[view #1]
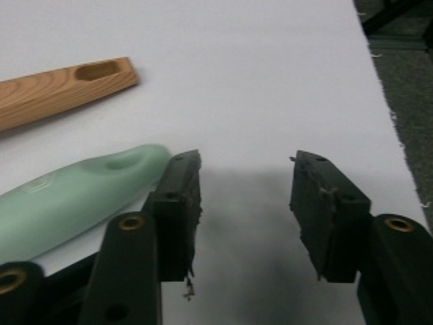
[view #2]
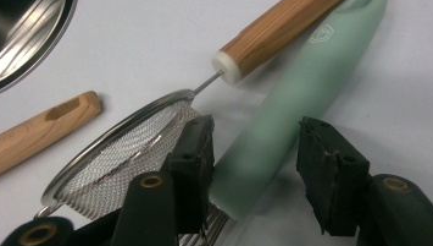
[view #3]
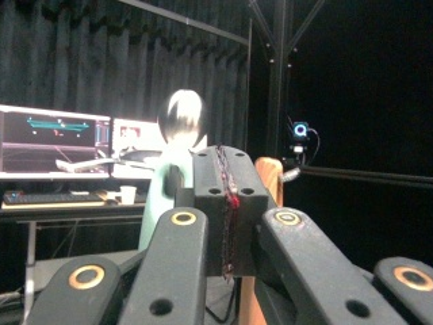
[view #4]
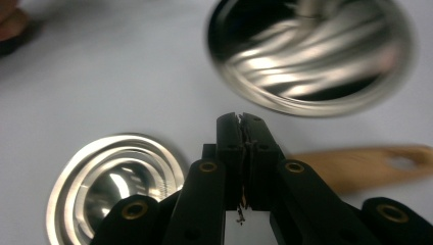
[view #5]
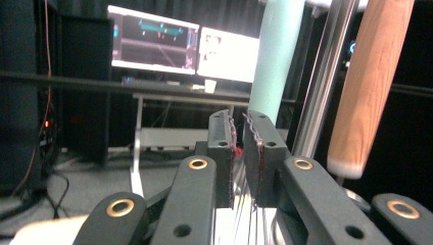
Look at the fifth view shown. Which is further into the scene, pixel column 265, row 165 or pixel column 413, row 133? pixel column 413, row 133
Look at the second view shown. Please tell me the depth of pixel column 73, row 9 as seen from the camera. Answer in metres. roughly 0.223 metres
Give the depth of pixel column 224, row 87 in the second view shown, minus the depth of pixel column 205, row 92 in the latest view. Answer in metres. -1.036 metres
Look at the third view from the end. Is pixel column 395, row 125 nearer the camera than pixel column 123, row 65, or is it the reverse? pixel column 395, row 125
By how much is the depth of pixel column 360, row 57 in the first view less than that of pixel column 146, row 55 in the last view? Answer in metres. 1.314 metres
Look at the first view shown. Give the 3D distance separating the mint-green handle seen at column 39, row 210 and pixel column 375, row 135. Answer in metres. roughly 0.154 metres
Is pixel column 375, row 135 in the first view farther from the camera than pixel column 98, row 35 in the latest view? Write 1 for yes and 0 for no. 0
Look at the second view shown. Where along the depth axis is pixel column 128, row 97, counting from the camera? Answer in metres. roughly 0.167 metres
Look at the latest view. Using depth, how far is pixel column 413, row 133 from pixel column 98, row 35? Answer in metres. roughly 1.842 metres
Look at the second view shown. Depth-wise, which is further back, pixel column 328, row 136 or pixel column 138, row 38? pixel column 138, row 38
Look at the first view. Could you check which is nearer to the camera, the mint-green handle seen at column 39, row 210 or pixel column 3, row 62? the mint-green handle seen at column 39, row 210
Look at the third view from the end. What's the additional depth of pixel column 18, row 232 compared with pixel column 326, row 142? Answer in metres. roughly 0.300 metres
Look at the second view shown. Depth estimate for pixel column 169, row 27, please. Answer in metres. roughly 0.179 metres
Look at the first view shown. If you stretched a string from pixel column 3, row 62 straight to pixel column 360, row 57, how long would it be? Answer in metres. roughly 0.216 metres
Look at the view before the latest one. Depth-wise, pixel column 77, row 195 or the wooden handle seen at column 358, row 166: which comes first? the wooden handle seen at column 358, row 166
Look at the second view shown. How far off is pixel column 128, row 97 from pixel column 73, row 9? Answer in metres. roughly 0.114 metres
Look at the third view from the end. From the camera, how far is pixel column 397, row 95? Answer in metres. roughly 1.194 metres
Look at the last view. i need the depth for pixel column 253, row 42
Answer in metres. roughly 1.740 metres
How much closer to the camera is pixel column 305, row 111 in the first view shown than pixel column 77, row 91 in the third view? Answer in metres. 1.676 metres
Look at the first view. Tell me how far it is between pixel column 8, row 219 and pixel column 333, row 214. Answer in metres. roughly 0.113 metres
